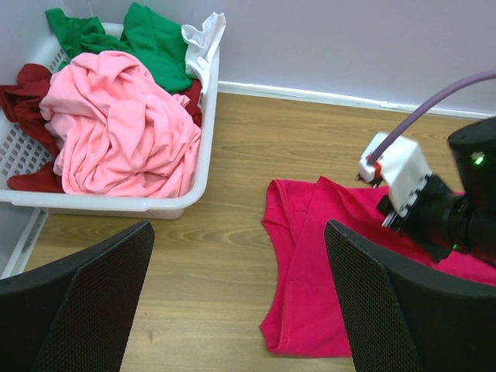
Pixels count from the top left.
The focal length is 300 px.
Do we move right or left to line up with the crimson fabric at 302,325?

Hmm, right.

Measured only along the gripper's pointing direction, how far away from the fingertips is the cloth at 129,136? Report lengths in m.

Estimated 0.192 m.

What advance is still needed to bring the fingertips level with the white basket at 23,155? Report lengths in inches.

The white basket at 23,155 is 8.1 in ahead.

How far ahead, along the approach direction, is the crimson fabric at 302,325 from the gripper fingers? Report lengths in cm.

I'd say 2.6 cm.

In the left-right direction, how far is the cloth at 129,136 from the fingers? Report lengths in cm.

It comes to 13.3 cm to the left.

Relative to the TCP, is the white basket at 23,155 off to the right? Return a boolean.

false

